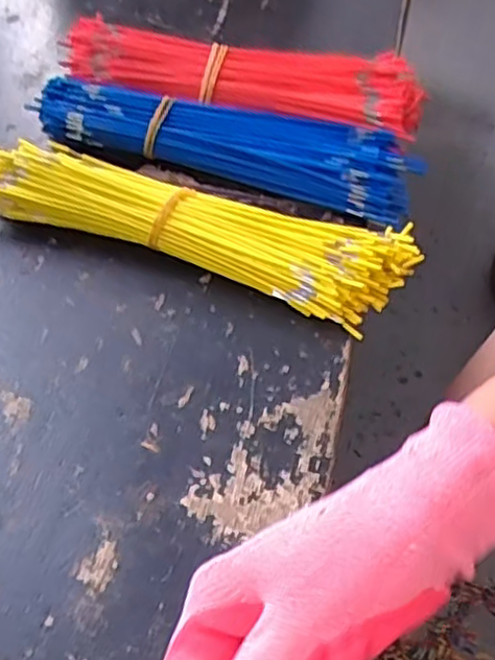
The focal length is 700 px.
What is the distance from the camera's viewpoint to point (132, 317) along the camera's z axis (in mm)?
412

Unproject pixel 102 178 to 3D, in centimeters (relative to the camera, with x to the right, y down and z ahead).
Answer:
(-8.7, -9.0, 45.7)

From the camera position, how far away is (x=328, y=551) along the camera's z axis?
205 mm

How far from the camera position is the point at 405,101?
519 millimetres

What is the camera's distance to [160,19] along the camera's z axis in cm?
63.9

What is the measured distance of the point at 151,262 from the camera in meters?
0.439

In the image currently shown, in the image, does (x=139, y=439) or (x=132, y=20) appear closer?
(x=139, y=439)

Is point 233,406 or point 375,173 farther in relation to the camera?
point 375,173

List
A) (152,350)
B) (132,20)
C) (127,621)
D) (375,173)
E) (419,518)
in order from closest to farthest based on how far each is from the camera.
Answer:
(419,518), (127,621), (152,350), (375,173), (132,20)

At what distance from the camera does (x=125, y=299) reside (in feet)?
1.379

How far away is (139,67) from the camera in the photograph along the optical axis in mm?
528

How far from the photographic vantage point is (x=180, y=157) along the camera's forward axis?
1.608 ft

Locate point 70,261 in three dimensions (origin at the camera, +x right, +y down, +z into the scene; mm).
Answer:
(-105, -38, 442)

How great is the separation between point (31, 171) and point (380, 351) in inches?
28.42

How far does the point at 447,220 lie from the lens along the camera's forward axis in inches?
51.21

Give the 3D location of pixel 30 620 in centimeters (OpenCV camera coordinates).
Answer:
(-9.1, 12.3, 29.2)

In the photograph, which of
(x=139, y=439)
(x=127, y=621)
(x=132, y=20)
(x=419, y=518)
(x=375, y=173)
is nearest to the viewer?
(x=419, y=518)

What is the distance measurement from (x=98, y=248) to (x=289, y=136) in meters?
0.150

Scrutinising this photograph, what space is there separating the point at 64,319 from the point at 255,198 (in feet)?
0.509

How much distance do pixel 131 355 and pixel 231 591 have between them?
0.197m

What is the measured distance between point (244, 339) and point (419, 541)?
209mm

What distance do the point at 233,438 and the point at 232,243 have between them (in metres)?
0.122

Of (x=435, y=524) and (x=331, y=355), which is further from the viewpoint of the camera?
(x=331, y=355)
